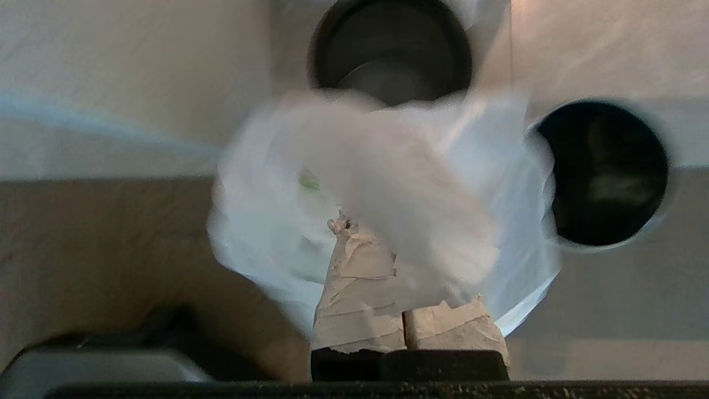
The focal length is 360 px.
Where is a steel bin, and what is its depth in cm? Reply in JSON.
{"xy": [606, 172], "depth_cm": 53.3}
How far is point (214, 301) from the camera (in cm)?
76.2
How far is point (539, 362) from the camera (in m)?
0.762
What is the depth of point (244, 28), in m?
0.766
